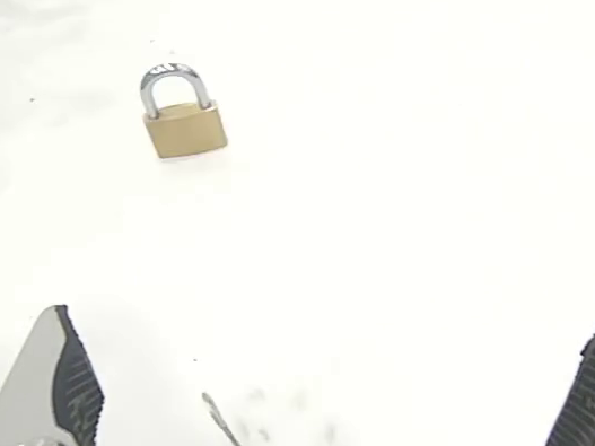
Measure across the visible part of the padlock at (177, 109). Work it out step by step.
Physical size ≈ 4.3 cm
Edge pixels: (145, 119), (213, 99)
Size in the image = sqrt((213 - 145)^2 + (119 - 99)^2) = 71 px
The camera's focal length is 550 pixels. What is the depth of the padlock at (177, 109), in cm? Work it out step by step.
Distance from the camera = focal length * physical size / size in the image = 550 * 4.3 / 71 = 33.3 cm
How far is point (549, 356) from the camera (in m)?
0.26
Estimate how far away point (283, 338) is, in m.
0.27
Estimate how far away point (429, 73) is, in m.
0.37
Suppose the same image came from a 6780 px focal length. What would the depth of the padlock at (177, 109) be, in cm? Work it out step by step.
Distance from the camera = focal length * physical size / size in the image = 6780 * 4.3 / 71 = 410.6 cm
